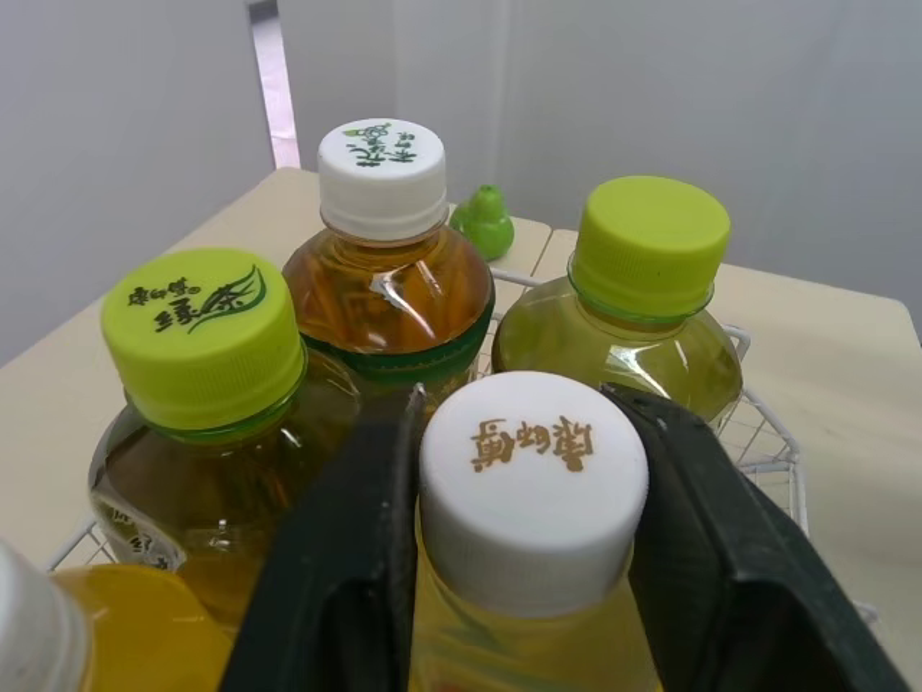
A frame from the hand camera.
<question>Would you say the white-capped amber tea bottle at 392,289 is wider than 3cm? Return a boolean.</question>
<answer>True</answer>
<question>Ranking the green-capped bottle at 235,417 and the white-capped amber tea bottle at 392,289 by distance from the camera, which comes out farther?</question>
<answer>The white-capped amber tea bottle.</answer>
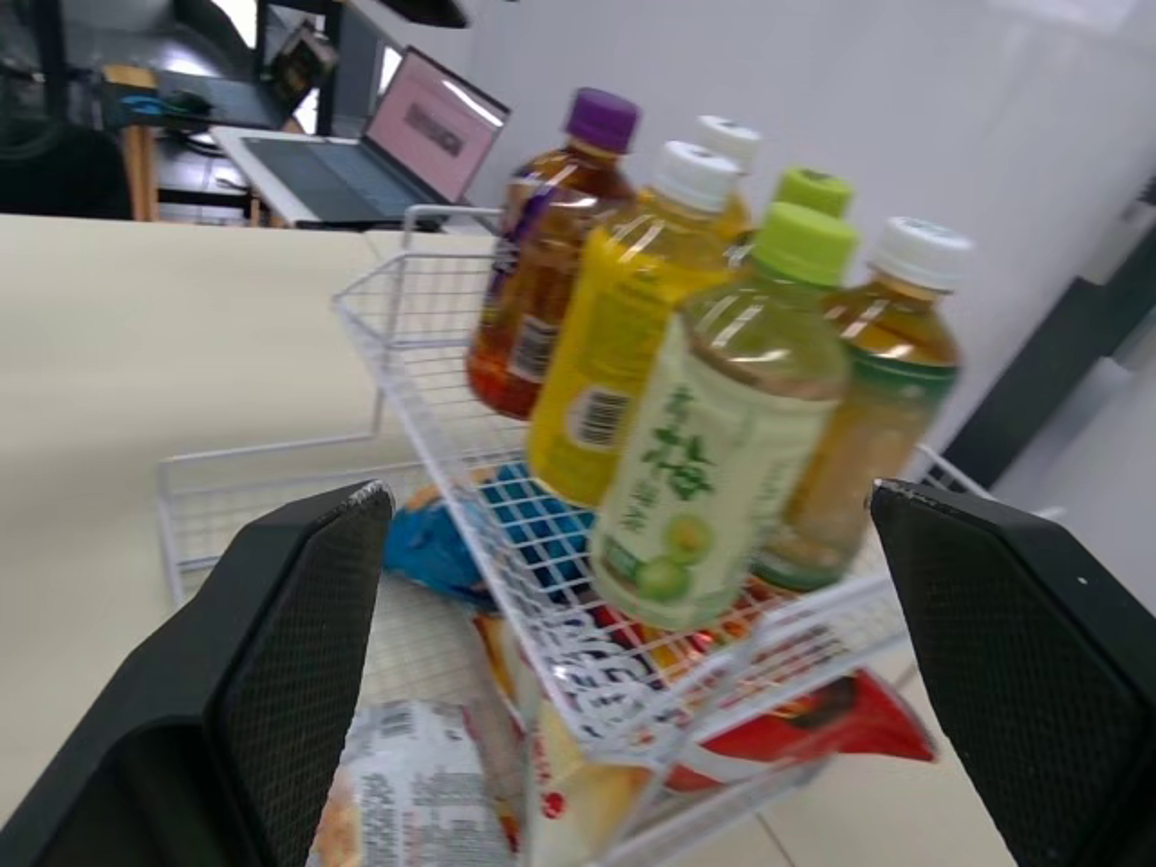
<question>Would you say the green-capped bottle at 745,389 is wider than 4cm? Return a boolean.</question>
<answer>True</answer>
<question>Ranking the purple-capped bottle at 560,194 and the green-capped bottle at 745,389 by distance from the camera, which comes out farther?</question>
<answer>The purple-capped bottle.</answer>
